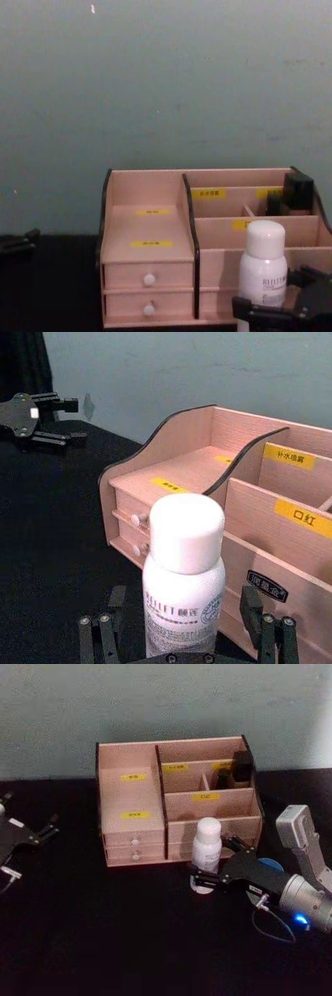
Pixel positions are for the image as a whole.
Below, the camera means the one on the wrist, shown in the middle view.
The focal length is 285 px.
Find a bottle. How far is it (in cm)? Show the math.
Position in the image: (183, 577)
Edge pixels: (142, 575), (224, 575)
Size in the image = 224 - 142 = 82 px
Physical size ≈ 4.2 cm
Depth = focal length × physical size / size in the image = 285 × 4.2 / 82 = 14.6 cm
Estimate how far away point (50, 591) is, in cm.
27.8
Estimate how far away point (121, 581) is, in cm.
29.0
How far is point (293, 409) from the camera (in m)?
0.388
